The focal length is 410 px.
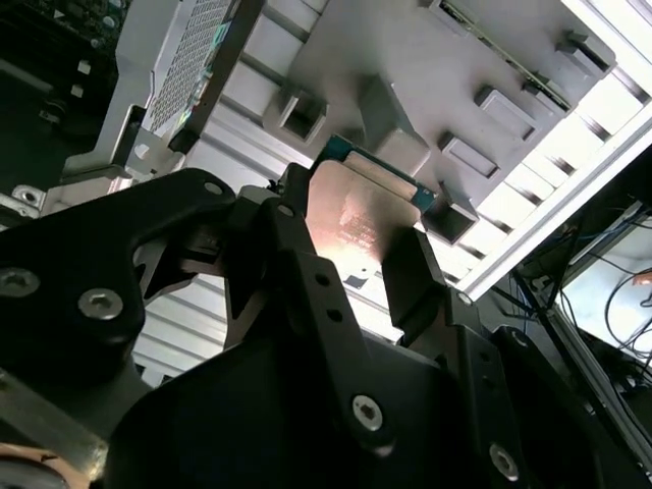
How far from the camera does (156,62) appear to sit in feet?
0.562

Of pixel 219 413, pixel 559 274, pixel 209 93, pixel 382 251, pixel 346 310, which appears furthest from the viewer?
pixel 559 274

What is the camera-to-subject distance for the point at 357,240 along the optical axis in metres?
0.151

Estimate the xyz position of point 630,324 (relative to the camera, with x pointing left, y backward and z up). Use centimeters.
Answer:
(-112.1, -146.5, -30.1)

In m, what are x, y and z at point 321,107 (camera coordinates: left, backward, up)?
(0.002, -0.327, 0.109)

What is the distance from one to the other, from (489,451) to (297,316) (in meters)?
0.040

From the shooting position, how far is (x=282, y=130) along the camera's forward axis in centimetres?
31.5

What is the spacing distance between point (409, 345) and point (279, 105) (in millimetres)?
276

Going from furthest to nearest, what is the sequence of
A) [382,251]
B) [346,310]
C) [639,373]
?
[639,373], [382,251], [346,310]

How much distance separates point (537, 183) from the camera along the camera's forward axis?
1.278 ft

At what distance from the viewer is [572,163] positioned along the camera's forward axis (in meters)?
0.377

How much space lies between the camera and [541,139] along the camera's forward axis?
1.169 feet

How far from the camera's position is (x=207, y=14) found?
21.8 centimetres

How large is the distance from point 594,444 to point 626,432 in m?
1.200

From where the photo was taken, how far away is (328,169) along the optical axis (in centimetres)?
13.5

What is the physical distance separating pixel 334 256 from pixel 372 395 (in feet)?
0.299

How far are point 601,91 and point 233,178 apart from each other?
333 mm

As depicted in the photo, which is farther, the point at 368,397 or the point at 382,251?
the point at 382,251

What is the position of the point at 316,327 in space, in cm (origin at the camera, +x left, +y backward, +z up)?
(0.1, -7.3, -1.5)

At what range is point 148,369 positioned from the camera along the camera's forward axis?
546mm

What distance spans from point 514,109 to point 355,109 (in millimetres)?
132

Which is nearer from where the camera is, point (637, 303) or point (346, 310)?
point (346, 310)

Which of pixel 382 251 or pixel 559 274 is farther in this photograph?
pixel 559 274
